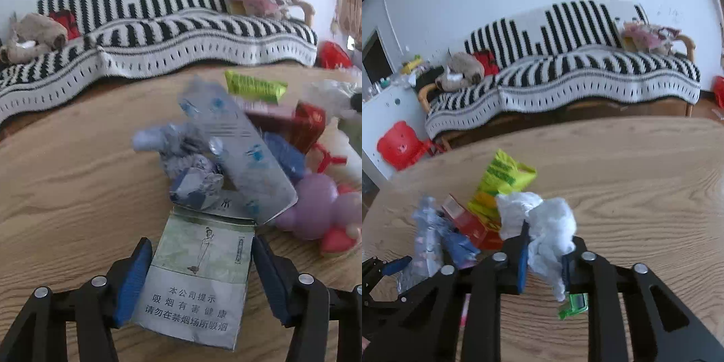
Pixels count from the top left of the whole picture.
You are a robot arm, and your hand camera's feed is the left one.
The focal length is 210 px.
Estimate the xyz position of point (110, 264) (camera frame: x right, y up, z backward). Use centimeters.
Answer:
(-5.2, -6.0, -13.7)

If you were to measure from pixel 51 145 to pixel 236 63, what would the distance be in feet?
2.596

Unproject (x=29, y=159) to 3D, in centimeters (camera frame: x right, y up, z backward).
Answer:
(-20.9, 3.0, -23.1)

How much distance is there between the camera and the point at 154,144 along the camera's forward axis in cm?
14.2

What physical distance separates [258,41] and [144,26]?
48.1 cm

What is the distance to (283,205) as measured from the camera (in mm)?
110

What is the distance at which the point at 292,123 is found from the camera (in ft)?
0.472

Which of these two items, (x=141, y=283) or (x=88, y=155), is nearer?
(x=141, y=283)

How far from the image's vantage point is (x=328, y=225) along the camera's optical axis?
10.8 centimetres

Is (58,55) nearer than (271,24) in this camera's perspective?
Yes

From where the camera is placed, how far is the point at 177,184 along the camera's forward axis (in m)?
0.132

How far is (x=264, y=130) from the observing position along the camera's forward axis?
0.159 meters

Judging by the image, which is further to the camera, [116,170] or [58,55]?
[58,55]

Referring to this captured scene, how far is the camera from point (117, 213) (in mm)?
166

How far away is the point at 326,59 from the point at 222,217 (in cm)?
235.1

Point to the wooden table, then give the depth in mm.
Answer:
[30,205], 180 mm

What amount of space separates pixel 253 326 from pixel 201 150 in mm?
121

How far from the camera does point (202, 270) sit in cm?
10.6
